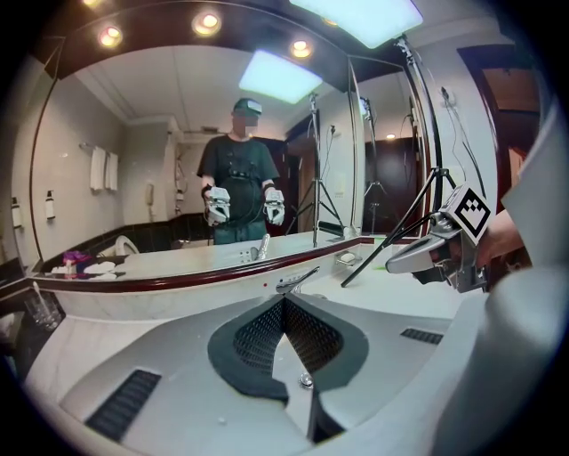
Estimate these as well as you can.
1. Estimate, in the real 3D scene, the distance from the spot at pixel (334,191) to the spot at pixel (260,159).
approx. 61.2 cm
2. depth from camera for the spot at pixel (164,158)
approx. 116.0 cm
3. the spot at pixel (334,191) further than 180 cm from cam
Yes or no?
no
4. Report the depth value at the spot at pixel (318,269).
approx. 45.8 cm
